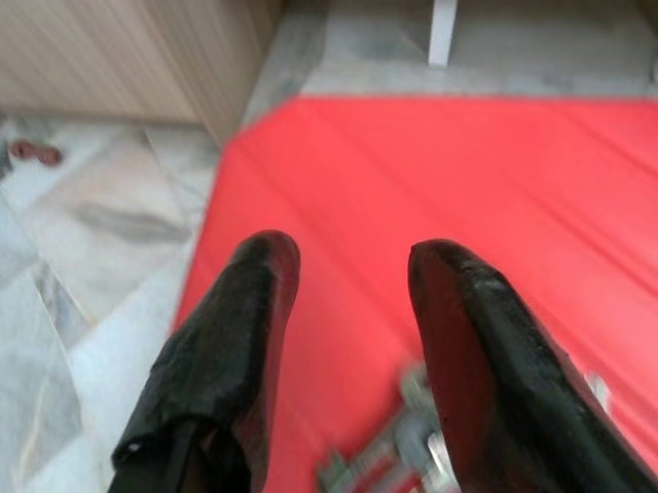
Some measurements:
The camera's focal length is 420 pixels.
I need to know which is nearer the camera, the surface at (156,267) or the surface at (635,348).
[A] the surface at (156,267) [B] the surface at (635,348)
=> B
What's the depth to the surface at (622,331)?
[A] 16.1 centimeters [B] 23.0 centimeters
=> A
Is it more than 50 centimeters from the camera to the surface at (568,178)?
[A] No [B] Yes
=> A
For the log: distance between the surface at (568,178) and the surface at (1,156)?
[A] 108.6 centimeters [B] 160.4 centimeters
=> A
Report the depth value at the surface at (1,156).
[A] 46.7 centimeters [B] 89.0 centimeters [C] 323.1 centimeters [D] 169.6 centimeters
=> B
From where the camera is, is the surface at (42,393) the more distant one compared to the surface at (487,281)?
[A] Yes [B] No
=> A
